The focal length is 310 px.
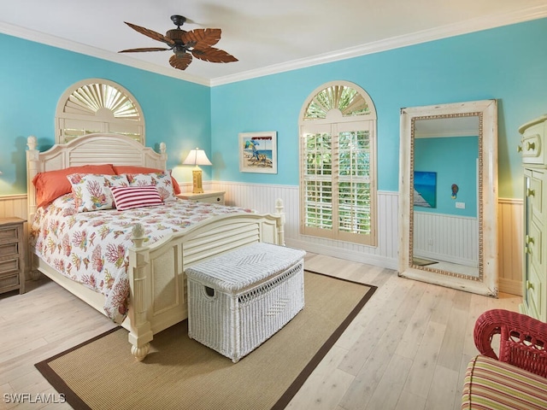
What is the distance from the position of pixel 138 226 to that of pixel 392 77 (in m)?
3.20

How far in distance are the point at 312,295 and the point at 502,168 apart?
2.22m

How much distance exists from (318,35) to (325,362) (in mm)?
3187

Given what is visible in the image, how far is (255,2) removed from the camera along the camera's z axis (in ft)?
8.87

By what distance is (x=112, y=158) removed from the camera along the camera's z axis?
3.94 meters

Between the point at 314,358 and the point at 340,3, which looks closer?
the point at 314,358

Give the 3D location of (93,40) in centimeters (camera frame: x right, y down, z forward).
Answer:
(-203, -185, 353)

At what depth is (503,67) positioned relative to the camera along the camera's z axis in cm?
299

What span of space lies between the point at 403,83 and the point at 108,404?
3883 millimetres

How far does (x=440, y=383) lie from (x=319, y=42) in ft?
11.3

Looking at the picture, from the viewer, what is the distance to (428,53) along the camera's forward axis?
337cm

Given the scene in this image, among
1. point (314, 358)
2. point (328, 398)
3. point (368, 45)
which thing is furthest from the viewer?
point (368, 45)

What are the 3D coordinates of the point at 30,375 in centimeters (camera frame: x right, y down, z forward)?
(-148, 104, 190)

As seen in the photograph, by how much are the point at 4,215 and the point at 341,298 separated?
350cm

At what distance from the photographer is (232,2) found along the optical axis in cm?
269

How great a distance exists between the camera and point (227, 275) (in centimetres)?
206

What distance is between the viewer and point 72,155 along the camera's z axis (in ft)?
11.7

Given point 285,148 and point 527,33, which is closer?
point 527,33

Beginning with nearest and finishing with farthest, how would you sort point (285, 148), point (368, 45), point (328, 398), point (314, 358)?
point (328, 398), point (314, 358), point (368, 45), point (285, 148)

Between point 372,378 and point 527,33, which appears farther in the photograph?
point 527,33

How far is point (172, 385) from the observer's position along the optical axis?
183cm

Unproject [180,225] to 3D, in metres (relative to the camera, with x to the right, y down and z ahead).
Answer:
(-0.75, 0.16, 2.53)

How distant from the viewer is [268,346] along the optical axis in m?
2.21
